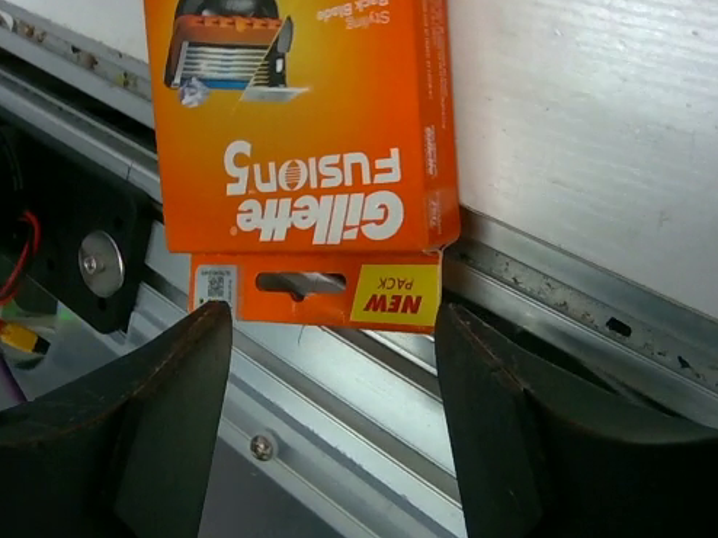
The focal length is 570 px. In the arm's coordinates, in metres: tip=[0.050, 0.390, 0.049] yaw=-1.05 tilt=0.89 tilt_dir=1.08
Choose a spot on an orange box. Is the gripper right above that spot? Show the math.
Orange box: pixel (294, 79)
Spot straight below the gripper: (372, 288)
Offset right in the image ≈ -0.022 m
Offset up in the image ≈ 0.061 m
Image right, in the arm's axes = (cos(yaw), sin(yaw)) = (cos(-1.05), sin(-1.05)) = (0.498, -0.867)
Image up, in the arm's axes = (-sin(yaw), cos(yaw)) = (0.867, 0.498)
Move = offset right · image right + offset up · image up = -0.022 · (0.498, -0.867) + 0.061 · (0.867, 0.498) = (0.042, 0.049) m
Target = tip + move = (0.050, 0.390) + (0.042, 0.049) = (0.092, 0.439) m
Distance to move = √(0.042² + 0.049²) = 0.065 m
Lined up (within 0.02 m)? 0.065 ≥ 0.02, so no
